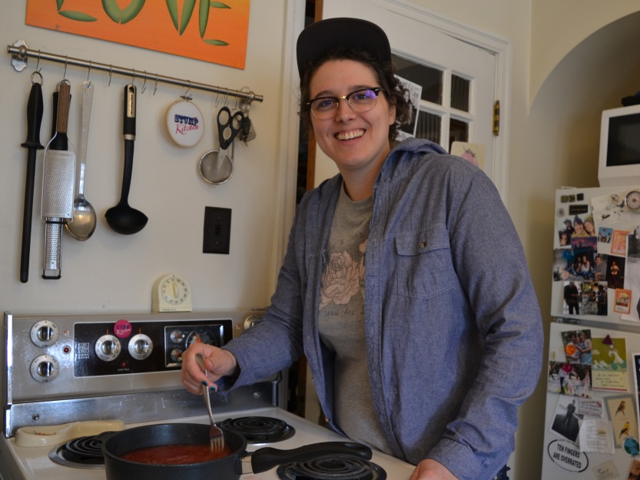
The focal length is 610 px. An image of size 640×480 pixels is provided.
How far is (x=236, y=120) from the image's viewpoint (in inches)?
66.2

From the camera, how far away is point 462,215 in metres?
1.11

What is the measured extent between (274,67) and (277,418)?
0.98 meters

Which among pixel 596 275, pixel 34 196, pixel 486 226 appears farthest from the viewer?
pixel 596 275

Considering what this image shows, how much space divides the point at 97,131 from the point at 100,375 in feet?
1.91

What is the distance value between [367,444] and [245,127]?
885 millimetres

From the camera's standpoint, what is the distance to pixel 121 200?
1504 millimetres

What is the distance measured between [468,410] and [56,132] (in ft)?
3.51

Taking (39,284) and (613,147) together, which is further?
(613,147)

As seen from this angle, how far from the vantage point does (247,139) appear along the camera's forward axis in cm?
168

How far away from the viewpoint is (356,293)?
128 cm

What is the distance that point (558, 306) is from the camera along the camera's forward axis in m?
2.11

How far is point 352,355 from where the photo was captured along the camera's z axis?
1306mm

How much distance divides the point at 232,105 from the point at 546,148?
143 cm

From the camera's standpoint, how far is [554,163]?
254 cm

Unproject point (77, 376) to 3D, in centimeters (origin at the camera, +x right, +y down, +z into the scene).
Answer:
(-53, 30, 136)

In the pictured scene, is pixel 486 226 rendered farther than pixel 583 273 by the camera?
No

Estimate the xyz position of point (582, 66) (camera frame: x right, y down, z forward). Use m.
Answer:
(1.05, -0.69, 2.39)

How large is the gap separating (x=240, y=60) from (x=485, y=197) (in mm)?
894

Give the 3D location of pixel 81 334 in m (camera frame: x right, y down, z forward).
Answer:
(-0.53, 0.21, 1.38)

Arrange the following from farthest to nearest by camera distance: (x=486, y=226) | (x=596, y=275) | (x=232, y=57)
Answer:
(x=596, y=275) → (x=232, y=57) → (x=486, y=226)

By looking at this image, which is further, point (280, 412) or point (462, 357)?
point (280, 412)

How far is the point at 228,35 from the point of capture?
5.52ft
